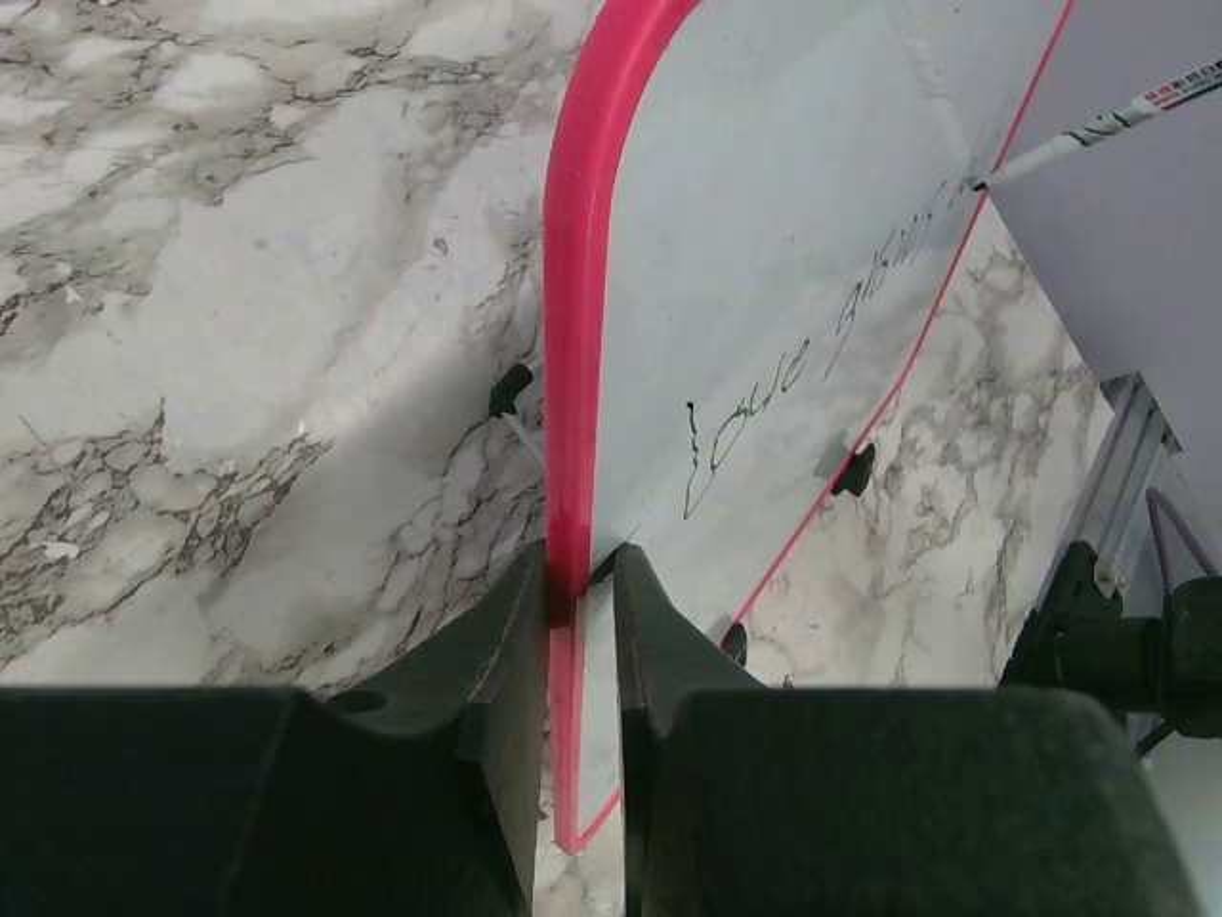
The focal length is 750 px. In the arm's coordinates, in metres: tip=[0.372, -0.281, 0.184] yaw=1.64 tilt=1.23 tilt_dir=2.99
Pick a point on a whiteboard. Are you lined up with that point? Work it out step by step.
Whiteboard: at (760, 209)
Going straight down, the gripper lands at: (371, 624)
Offset right in the image: about 0.005 m
Offset up in the image: about 0.052 m
Image right, in the arm's axes = (cos(yaw), sin(yaw)) = (cos(1.64), sin(1.64)) = (-0.069, 0.998)
Image up, in the arm's axes = (-sin(yaw), cos(yaw)) = (-0.998, -0.069)
Move = offset right * image right + offset up * image up = 0.005 * (-0.069, 0.998) + 0.052 * (-0.998, -0.069) = (-0.052, 0.001) m
Target = tip + move = (0.372, -0.281) + (-0.052, 0.001) = (0.320, -0.280) m
Length of the move = sqrt((-0.052)^2 + 0.001^2) = 0.052 m
Lined up (within 0.02 m)? 0.052 >= 0.02, so no
